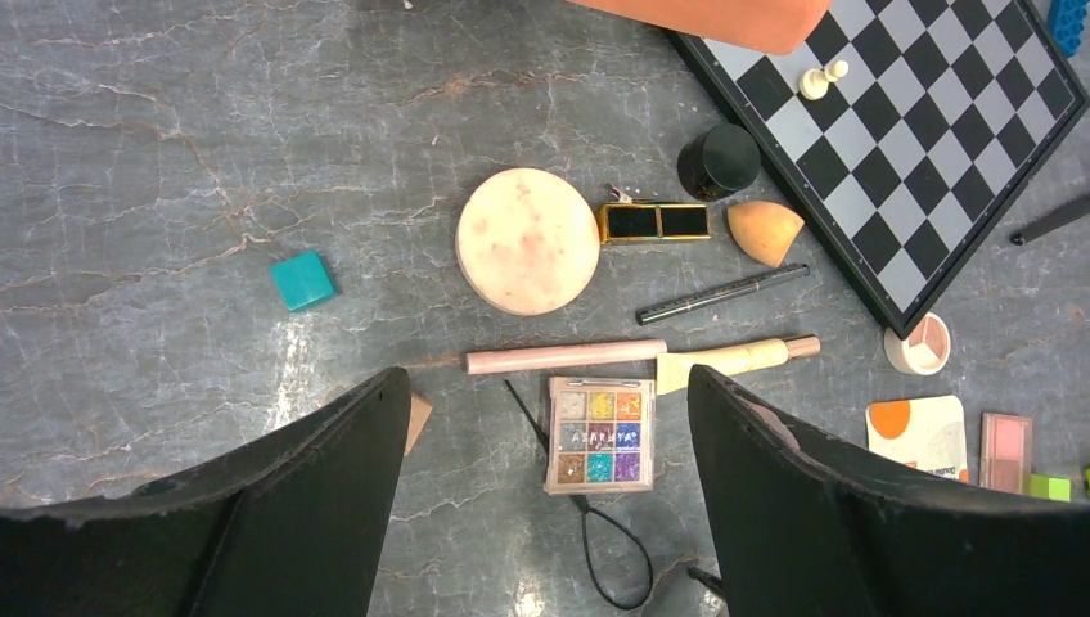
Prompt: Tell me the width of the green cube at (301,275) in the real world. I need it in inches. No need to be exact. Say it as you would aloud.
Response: One inch.

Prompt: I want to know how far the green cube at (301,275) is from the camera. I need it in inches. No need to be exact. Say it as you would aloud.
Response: Eleven inches.

